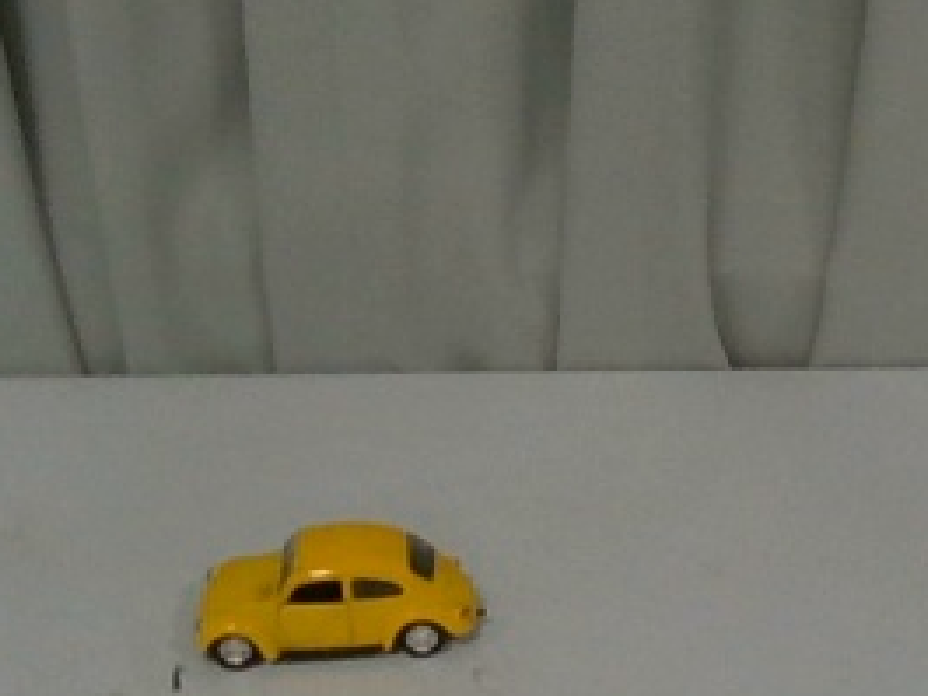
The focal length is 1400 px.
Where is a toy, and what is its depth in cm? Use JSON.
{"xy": [355, 585], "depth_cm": 48.0}
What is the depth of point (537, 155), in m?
0.621
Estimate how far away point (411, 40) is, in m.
0.577
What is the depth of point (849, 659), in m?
0.510
